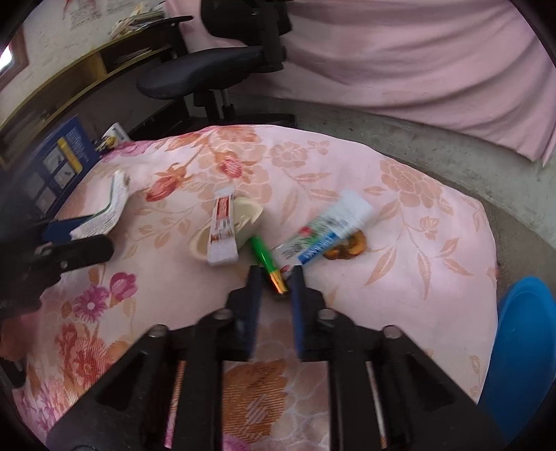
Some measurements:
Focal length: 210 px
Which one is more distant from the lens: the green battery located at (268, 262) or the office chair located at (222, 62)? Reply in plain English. Between the green battery located at (268, 262) and the office chair located at (222, 62), the more distant from the lens is the office chair.
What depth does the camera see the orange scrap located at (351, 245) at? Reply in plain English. The orange scrap located at (351, 245) sits 13 cm from the camera.
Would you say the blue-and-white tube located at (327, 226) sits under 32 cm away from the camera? yes
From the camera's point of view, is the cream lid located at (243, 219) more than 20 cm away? no
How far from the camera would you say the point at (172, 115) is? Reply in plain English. Measured from the camera, the point at (172, 115) is 119 cm away.
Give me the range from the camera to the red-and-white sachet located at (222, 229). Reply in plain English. The estimated depth of the red-and-white sachet located at (222, 229) from the camera is 12 cm.
